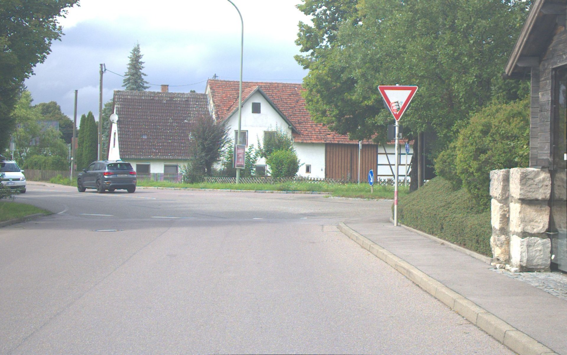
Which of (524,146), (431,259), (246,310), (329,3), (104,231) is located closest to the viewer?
(246,310)

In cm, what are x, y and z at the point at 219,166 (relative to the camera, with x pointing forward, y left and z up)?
(6207, 381, 48)

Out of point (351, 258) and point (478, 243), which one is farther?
point (351, 258)

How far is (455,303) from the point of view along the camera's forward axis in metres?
10.7

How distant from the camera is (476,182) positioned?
16.1 m

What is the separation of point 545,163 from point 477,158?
2258 millimetres

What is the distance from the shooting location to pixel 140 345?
8.54m

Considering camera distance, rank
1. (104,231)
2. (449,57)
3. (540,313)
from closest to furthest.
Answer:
(540,313) → (449,57) → (104,231)

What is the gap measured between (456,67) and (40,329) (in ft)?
44.7

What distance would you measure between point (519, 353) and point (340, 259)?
8.15 metres

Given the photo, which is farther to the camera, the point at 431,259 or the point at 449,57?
the point at 449,57

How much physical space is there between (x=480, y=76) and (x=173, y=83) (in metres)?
60.3

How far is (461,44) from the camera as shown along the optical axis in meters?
24.3

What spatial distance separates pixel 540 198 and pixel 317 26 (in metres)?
27.7

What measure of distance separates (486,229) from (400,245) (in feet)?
9.45

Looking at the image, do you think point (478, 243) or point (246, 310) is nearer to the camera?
point (246, 310)

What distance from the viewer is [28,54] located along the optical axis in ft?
81.4

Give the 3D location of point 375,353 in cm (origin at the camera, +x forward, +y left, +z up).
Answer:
(815, -75, -143)

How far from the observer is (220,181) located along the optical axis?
54.2 metres

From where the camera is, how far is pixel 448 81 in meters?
22.9

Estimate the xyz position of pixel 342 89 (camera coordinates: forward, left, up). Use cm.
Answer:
(4001, -241, 332)

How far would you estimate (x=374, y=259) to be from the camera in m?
16.1

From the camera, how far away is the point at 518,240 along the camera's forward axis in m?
13.2
